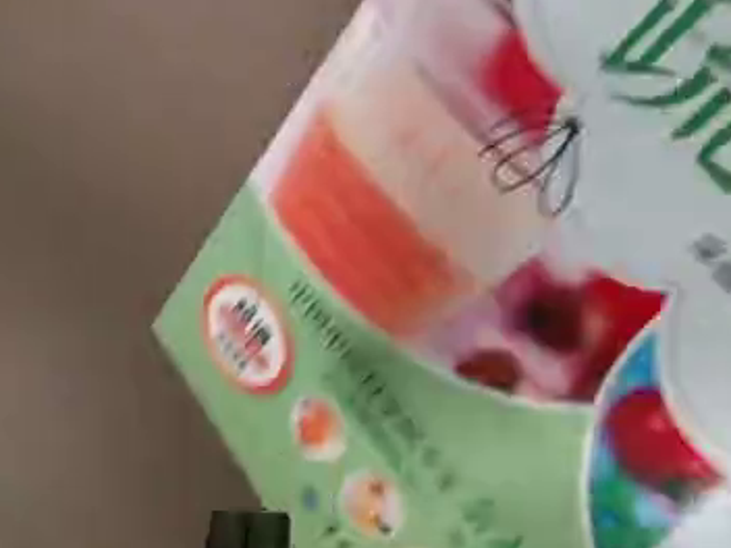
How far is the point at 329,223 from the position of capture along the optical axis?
0.602 ft

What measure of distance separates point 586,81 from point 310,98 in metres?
0.066

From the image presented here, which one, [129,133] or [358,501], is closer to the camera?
[358,501]

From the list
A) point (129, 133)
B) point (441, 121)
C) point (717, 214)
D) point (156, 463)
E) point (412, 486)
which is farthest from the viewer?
point (156, 463)

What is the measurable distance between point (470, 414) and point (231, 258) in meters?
0.078

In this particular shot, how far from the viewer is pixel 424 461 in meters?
0.181

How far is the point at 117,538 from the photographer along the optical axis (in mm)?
362

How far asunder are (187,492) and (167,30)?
18.0cm

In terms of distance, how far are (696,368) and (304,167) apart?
9.3 cm

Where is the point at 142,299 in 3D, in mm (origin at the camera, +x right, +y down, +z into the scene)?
(-87, 10, 306)

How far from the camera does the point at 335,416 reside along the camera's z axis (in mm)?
198

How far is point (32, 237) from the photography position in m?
0.339

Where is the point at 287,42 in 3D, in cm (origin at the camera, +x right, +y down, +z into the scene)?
(-2.3, -6.8, 23.6)

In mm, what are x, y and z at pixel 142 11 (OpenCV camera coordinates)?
(-76, -89, 266)

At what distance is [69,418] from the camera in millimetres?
359

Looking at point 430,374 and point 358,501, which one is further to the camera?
point 358,501

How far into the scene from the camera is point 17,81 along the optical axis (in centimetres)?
31.8

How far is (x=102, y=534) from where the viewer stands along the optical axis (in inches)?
14.48

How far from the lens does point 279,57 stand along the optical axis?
23.9 centimetres

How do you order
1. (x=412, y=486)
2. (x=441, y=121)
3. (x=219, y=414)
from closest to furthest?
(x=441, y=121) → (x=412, y=486) → (x=219, y=414)

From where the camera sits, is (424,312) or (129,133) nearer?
(424,312)

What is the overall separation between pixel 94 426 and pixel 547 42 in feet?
0.919
